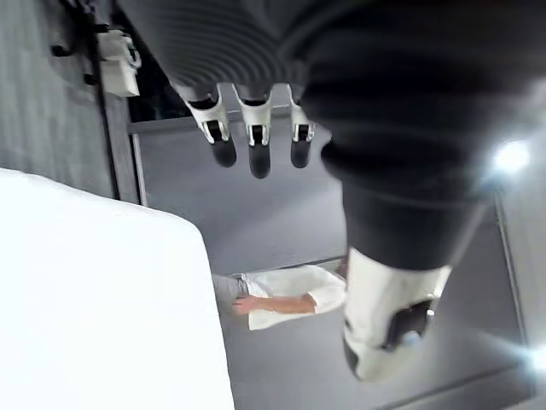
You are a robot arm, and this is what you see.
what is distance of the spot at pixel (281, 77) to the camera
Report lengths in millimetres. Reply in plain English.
Relative to the camera, the spot at pixel (281, 77) sits at a depth of 65 millimetres.

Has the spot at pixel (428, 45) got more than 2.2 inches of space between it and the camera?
No

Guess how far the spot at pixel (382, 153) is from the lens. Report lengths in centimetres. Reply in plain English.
Relative to the camera, the spot at pixel (382, 153) sits at a depth of 5.7 centimetres.

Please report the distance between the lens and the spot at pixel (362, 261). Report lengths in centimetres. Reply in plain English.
The z-distance from the camera to the spot at pixel (362, 261) is 7.2 centimetres.

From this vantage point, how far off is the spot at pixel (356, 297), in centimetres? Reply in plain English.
From the viewpoint of this photo, the spot at pixel (356, 297) is 8.0 centimetres away.

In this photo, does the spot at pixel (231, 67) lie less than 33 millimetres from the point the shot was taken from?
No

